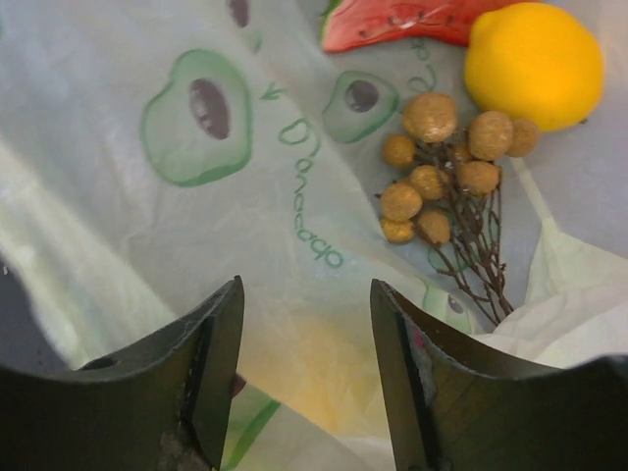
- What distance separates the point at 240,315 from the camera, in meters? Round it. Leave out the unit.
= 0.14
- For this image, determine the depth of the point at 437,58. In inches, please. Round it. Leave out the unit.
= 11
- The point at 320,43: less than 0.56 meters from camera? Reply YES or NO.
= YES
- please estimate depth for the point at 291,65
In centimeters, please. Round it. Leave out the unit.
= 26
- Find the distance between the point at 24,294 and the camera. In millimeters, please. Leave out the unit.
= 235
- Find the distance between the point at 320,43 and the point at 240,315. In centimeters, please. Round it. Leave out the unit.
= 20
